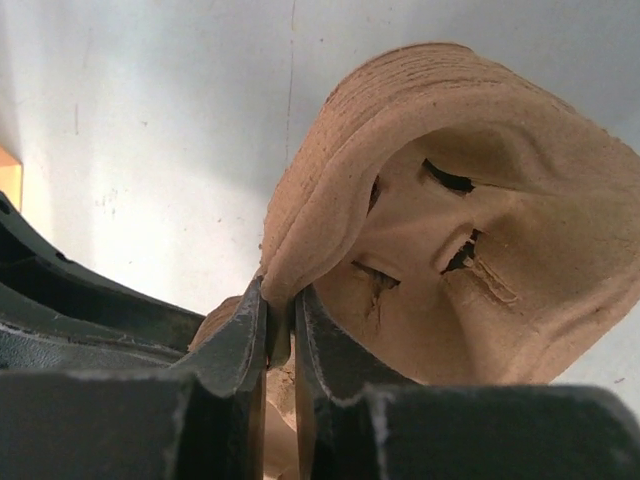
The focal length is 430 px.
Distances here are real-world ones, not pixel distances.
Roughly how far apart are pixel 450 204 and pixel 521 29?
78 mm

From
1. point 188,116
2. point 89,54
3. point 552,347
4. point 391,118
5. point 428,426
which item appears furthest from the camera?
point 89,54

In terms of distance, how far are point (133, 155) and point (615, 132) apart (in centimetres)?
28.8

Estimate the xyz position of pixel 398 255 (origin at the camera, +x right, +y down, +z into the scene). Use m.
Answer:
(0.031, 0.006, 0.178)

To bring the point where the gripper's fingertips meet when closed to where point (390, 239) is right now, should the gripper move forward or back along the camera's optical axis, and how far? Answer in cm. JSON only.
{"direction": "forward", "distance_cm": 2.7}

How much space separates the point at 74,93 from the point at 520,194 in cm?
33.5

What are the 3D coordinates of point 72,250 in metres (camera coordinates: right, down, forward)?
(-0.234, 0.010, 0.389)

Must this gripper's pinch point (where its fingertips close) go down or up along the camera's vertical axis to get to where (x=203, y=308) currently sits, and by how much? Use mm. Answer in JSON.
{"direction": "down", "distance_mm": 34}

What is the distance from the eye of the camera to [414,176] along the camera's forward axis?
0.162 m

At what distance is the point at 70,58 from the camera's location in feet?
1.048

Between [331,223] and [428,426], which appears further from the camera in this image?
[331,223]

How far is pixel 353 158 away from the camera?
0.357 feet

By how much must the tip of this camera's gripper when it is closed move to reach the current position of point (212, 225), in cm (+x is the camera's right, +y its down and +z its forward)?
(-6.0, -2.7, 14.1)

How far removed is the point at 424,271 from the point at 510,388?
14.7 centimetres

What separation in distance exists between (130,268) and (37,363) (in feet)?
0.711

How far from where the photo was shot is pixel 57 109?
13.57 inches

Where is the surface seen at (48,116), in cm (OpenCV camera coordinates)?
(-23.5, -10.7, 35.4)

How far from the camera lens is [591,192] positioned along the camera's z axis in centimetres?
12.2

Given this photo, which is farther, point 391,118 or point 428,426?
point 391,118

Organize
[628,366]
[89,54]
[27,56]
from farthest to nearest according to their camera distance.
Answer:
[27,56] > [89,54] > [628,366]

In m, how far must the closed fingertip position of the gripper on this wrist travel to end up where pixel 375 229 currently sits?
0.048

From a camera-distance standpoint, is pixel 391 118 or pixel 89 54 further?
pixel 89 54

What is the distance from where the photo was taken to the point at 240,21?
0.781 ft

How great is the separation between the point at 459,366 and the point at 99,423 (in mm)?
152

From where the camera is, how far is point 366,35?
0.207 metres

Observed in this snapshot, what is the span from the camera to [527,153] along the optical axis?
118 millimetres

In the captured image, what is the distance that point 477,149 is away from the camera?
13.3cm
